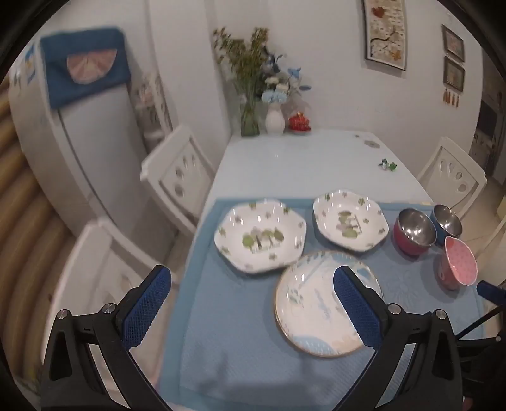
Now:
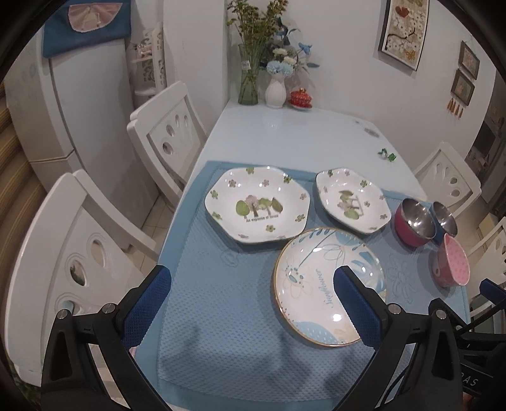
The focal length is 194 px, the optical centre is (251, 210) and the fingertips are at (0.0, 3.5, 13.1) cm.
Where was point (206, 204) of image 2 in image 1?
[216, 241]
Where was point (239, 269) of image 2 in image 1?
[246, 295]
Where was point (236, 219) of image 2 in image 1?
[242, 251]
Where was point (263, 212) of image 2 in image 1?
[266, 242]
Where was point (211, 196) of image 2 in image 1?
[219, 234]
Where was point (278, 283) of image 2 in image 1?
[280, 304]
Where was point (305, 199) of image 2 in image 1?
[303, 227]
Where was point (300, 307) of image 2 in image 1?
[300, 323]
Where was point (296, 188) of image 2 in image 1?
[295, 217]
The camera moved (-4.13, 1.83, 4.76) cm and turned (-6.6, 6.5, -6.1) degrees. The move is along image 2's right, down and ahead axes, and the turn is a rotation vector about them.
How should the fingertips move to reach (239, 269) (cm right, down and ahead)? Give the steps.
In image 1: (246, 295)
Lens distortion: small
Corrected for the turn = (246, 295) rotated by (6.6, -6.5, 6.1) degrees = (217, 268)
Disparity in x = 217 - 239 = -22 px
Pixels from centre = 217 - 251 = -34 px
Depth = (focal length * move right - pixels from centre * move ahead) / disparity = (194 * (-4.13) - (-34) * 4.76) / (-22) = (-801.22 - (-161.84)) / (-22) = -639.38 / (-22) = 29.1 cm
Right of the camera ≈ -1.8 cm
Down from the camera ≈ 9.0 cm
From the fingertips = (right, down, depth) - fingertips = (-1.8, 9.0, 29.1) - (0.0, 3.5, 13.1) = (-1.8, 5.5, 16.0) cm
Would closing now pinch that exact spot? no
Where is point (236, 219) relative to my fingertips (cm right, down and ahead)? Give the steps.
In image 1: (242, 251)
Lens distortion: small
Corrected for the turn = (242, 251) rotated by (6.6, -6.5, 6.1) degrees = (217, 226)
Disparity in x = 217 - 236 = -19 px
Pixels from centre = 217 - 251 = -34 px
Depth = (focal length * move right - pixels from centre * move ahead) / disparity = (194 * (-4.13) - (-34) * 4.76) / (-19) = (-801.22 - (-161.84)) / (-19) = -639.38 / (-19) = 33.7 cm
Right of the camera = (x - centre x) * depth / focal length = (236 - 251) * 33.7 / 194 = -2.6 cm
Down from the camera = (y - centre y) * depth / focal length = (219 - 210) * 33.7 / 194 = 1.6 cm
From the fingertips = (right, down, depth) - fingertips = (-2.6, 1.6, 33.7) - (0.0, 3.5, 13.1) = (-2.6, -1.9, 20.6) cm
Would closing now pinch that exact spot? no
